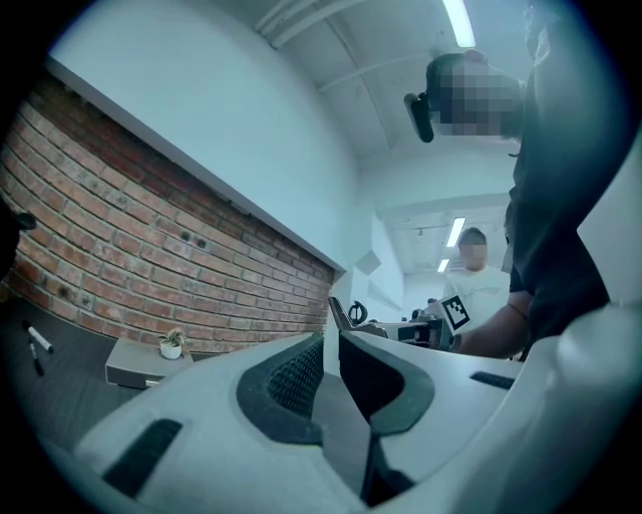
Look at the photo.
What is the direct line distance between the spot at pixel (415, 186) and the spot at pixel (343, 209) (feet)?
That's roughly 2.8 ft.
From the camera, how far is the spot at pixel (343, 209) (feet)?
The depth is 4.3 ft.
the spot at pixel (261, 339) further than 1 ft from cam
yes
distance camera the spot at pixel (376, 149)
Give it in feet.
Depth: 5.5 ft.
